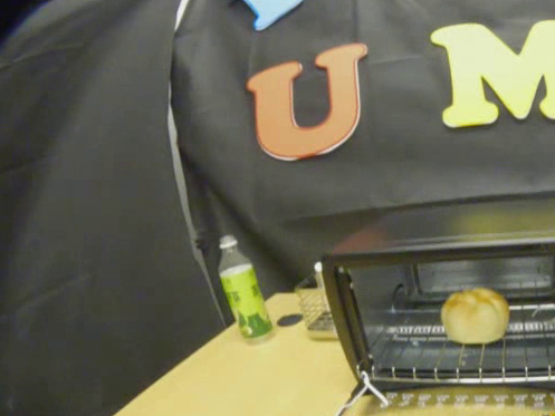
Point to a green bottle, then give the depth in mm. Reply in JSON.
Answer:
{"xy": [245, 289], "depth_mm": 596}

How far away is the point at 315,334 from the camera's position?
0.546m

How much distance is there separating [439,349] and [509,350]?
8.1 centimetres

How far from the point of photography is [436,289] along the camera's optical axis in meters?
0.477

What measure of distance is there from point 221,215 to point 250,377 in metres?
0.579

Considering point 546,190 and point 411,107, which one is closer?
point 546,190

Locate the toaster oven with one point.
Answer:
(497, 289)

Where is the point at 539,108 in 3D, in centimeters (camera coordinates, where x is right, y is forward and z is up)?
(46.8, 56.3, 25.9)

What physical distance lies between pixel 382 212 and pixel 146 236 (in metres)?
0.588

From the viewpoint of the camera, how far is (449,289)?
468mm

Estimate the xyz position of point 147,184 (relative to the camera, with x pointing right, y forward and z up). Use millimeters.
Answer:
(-359, 941, 90)

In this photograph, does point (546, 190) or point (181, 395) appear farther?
point (546, 190)

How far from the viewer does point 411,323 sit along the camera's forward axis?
41.1cm

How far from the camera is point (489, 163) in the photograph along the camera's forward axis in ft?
2.031

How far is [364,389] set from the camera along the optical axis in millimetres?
331

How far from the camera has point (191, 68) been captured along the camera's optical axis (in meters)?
1.014

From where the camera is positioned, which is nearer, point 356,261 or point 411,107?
point 356,261

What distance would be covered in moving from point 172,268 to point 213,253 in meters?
0.144

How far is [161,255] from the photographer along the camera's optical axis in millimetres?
920
